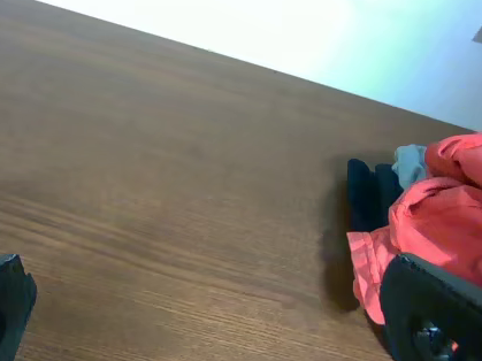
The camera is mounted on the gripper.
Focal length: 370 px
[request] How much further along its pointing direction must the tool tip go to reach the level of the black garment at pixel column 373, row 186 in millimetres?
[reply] 276 mm
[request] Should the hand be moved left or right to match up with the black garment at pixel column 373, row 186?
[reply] right
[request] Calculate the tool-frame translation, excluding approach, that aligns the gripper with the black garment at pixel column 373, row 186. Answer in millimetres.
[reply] 171 mm to the right, 90 mm down
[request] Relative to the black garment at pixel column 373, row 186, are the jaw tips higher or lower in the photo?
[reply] lower
